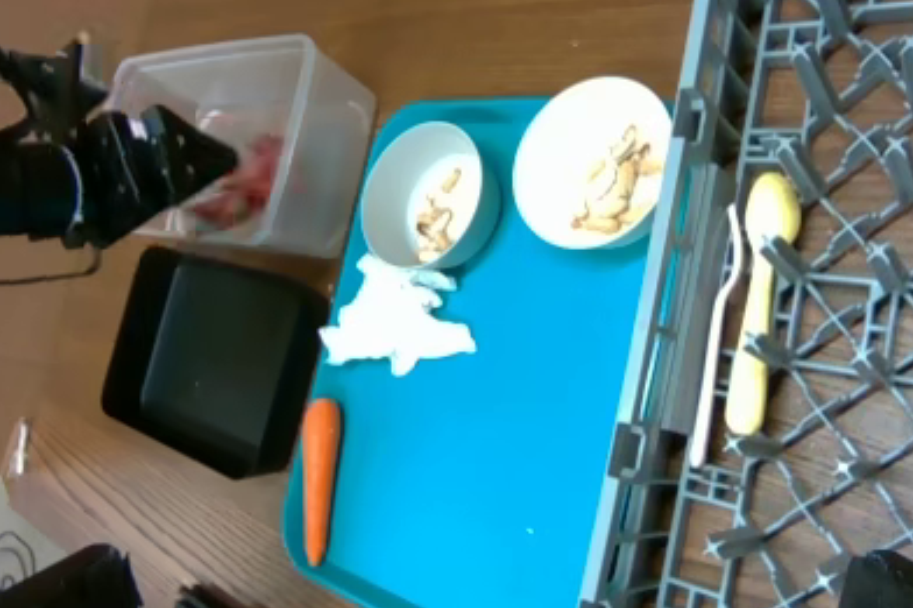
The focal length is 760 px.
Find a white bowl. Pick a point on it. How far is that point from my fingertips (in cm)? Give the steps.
Where the fingertips would meet: at (485, 588), depth ≈ 9.5 cm
White bowl: at (611, 103), depth ≈ 53.0 cm
Forward = object depth - fingertip depth = 53.0 - 9.5 = 43.5 cm
Right of the fingertips ≈ 8.8 cm
Down from the fingertips ≈ -18.0 cm
Straight-line distance = √(forward² + right² + down²) = √(43.5² + 8.8² + (-18.0)²) = 47.9 cm
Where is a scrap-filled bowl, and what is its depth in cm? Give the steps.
Pixel: (429, 206)
Opposite edges: (429, 122), (429, 266)
Size in pixels = 266 - 122 = 144 px
Physical size ≈ 11.6 cm
Distance from the camera = focal length × physical size / size in pixels = 760 × 11.6 / 144 = 61.2 cm
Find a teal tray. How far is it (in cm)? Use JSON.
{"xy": [476, 434], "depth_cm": 57.1}
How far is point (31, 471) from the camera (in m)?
0.940
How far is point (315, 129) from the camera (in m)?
0.638
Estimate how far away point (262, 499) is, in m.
0.695
